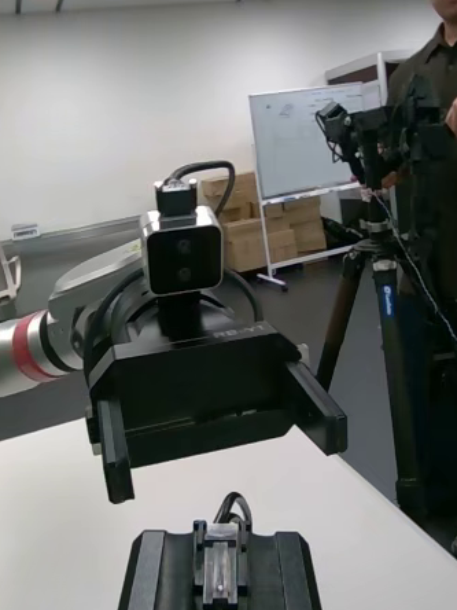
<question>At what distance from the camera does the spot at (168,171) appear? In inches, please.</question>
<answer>~205.0 in</answer>
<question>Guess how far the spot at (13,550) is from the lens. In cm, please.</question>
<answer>~80.4 cm</answer>
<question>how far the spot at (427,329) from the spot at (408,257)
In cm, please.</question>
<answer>~15.4 cm</answer>
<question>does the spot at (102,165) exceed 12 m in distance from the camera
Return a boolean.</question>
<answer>false</answer>
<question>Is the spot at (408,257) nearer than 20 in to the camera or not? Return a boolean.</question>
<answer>false</answer>
